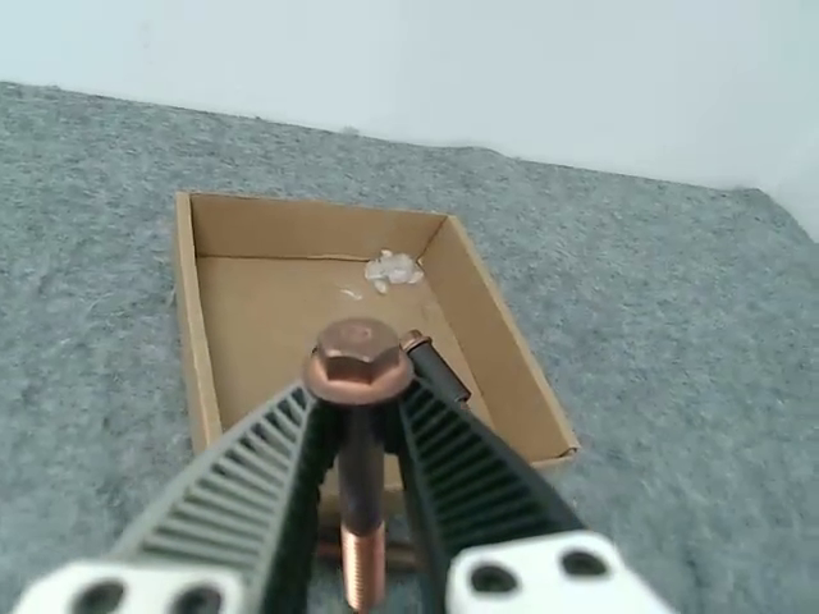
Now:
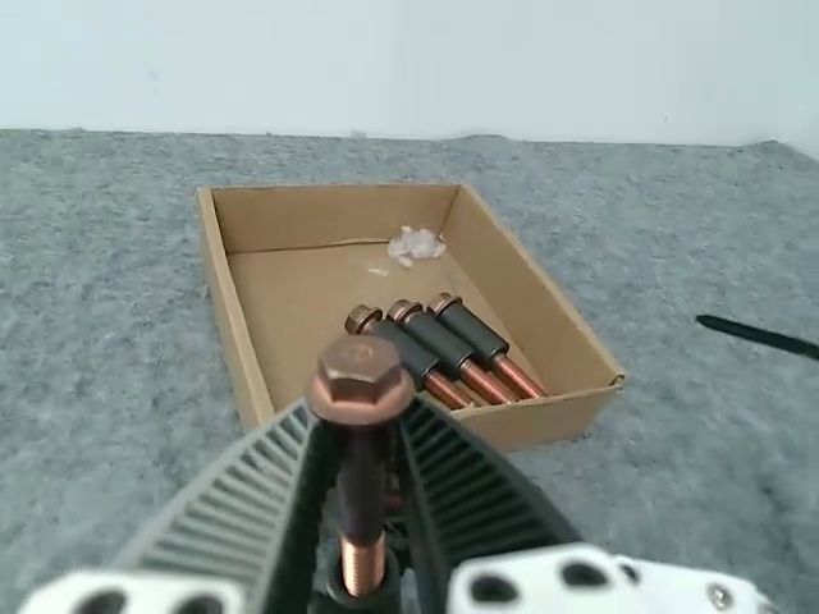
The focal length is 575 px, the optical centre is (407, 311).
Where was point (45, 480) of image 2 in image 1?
out of view
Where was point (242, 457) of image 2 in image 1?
on the gripper
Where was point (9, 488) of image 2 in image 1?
out of view
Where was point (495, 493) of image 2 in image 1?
on the gripper
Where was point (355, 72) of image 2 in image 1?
[355, 65]
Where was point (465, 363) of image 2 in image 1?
hidden
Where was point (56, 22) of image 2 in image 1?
out of view
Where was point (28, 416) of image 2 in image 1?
out of view
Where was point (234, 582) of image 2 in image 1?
on the gripper
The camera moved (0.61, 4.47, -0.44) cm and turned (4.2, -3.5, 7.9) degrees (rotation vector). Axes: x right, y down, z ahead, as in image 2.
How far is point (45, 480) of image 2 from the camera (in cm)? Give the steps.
Same point in image 1: out of view, so can't triangulate
Depth by eye ≈ 24.1 cm
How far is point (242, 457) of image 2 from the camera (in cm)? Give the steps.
Same point in image 1: it moves with the camera, so can't triangulate
Depth by eye ≈ 10.1 cm
